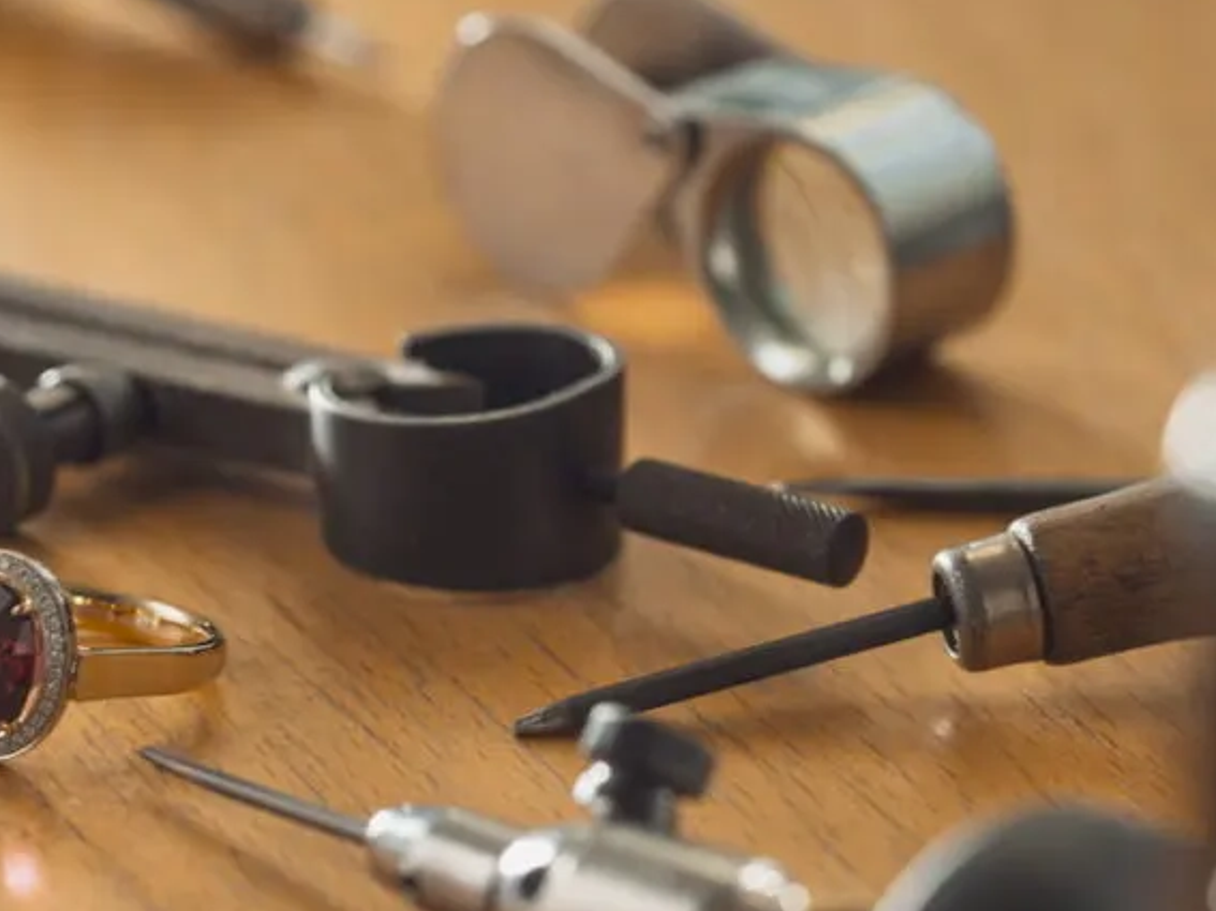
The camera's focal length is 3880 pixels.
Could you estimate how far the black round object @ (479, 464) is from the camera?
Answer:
30.8 centimetres
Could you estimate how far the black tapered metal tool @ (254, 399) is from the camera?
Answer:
32.7 centimetres
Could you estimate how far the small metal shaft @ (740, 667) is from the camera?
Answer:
29.3 centimetres
